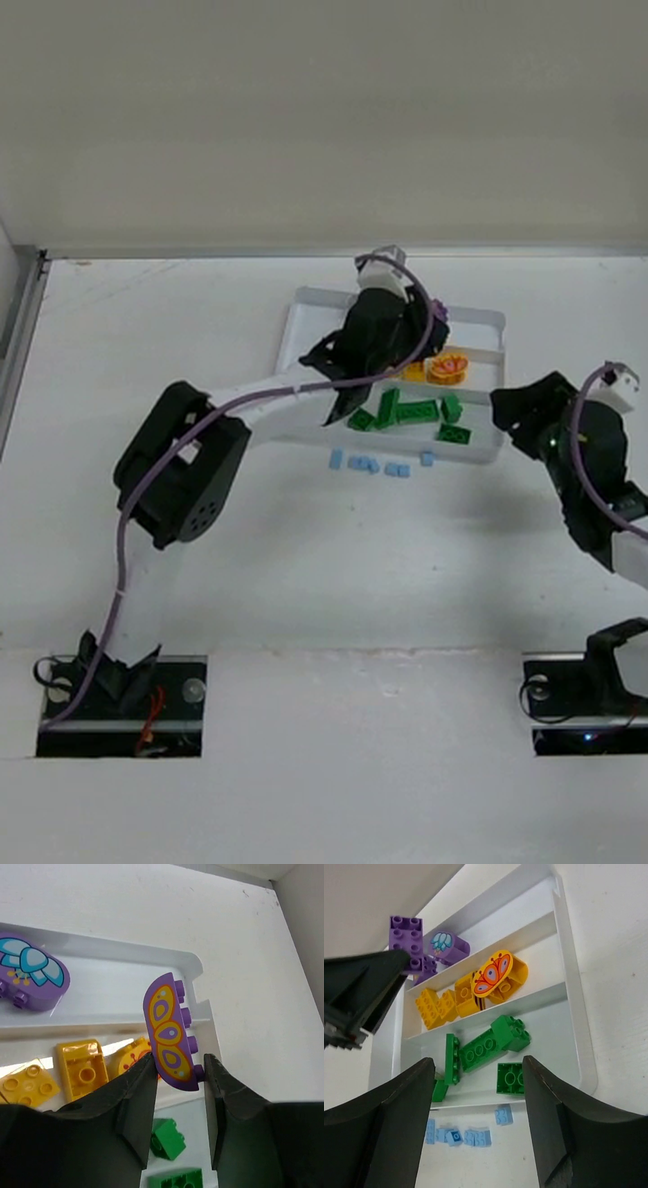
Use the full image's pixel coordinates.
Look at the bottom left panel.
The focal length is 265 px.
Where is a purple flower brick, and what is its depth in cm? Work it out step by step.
Pixel: (22, 980)
Edges: (3, 997), (36, 947)
Apparent span = √((36 - 3)² + (997 - 947)²) = 60 px
Actual span ≈ 4.7 cm
Distance from the camera = focal length × actual span / apparent span = 265 × 4.7 / 60 = 20.8 cm
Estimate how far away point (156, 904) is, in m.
0.340
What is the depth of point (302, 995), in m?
0.505
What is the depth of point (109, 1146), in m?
0.068
